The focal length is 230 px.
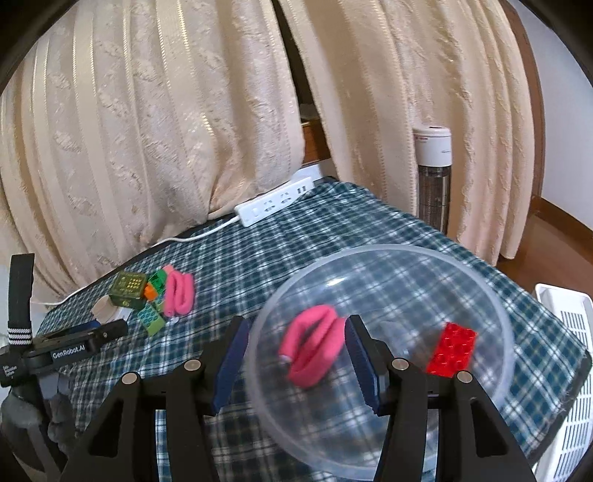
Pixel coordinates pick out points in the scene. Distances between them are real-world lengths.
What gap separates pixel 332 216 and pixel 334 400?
12.41 inches

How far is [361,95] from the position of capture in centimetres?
41.2

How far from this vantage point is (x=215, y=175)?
480mm

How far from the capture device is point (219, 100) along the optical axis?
1.326 feet

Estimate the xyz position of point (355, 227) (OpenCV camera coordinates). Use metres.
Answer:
(0.092, -0.052, 0.351)

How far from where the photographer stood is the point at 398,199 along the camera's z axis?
52.6 cm

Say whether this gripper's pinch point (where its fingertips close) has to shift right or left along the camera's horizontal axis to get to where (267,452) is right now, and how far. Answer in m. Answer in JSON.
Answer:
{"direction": "left", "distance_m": 0.025}

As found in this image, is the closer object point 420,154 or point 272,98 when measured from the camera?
point 272,98

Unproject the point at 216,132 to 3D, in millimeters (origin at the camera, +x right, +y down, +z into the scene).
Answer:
(-185, -290, 435)

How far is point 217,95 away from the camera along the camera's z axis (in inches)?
15.54

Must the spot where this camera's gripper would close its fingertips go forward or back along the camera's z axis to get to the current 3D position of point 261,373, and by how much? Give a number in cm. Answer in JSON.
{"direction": "forward", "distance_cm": 4.2}

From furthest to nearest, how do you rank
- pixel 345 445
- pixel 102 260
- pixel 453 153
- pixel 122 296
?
pixel 453 153 > pixel 102 260 > pixel 122 296 > pixel 345 445

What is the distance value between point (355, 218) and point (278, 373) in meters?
0.279

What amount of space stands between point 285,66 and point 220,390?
0.512 meters

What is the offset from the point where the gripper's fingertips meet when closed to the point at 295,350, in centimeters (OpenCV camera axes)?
(-0.3, 4.1, 5.6)

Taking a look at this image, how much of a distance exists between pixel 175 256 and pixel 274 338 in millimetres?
360

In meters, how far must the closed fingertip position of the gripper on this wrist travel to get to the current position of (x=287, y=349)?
0.068

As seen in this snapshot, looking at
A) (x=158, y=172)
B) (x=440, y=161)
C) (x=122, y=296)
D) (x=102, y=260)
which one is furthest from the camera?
(x=102, y=260)

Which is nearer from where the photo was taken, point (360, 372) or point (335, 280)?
point (360, 372)

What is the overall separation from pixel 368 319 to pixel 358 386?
7.2 centimetres

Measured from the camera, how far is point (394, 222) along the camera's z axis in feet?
1.096

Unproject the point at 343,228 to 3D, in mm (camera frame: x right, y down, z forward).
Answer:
(73, -52, 360)

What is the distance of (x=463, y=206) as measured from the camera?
66.1cm

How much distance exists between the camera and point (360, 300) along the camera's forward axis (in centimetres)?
23.6

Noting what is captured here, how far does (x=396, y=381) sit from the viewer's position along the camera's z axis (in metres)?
0.069

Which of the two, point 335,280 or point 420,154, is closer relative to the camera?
point 335,280

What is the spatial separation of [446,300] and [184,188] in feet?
1.639
